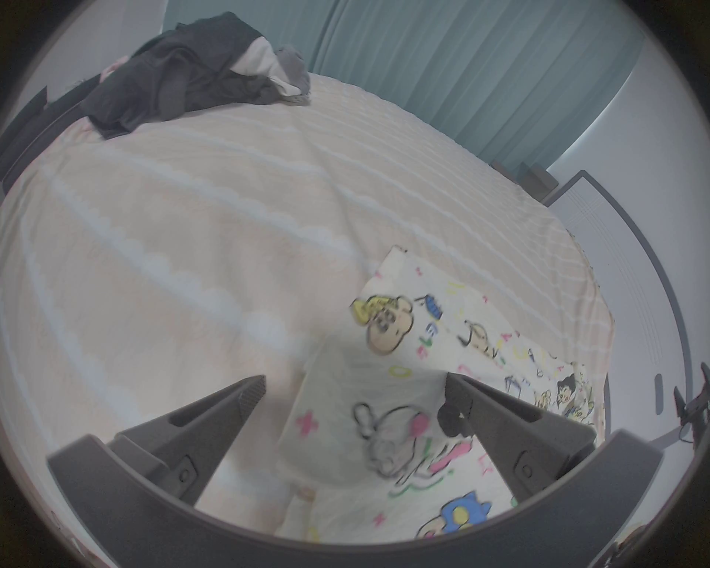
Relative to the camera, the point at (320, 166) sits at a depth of 19 cm.
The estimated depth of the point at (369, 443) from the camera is 9 cm.
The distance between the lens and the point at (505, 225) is 37 cm.
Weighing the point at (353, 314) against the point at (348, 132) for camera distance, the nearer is the point at (353, 314).
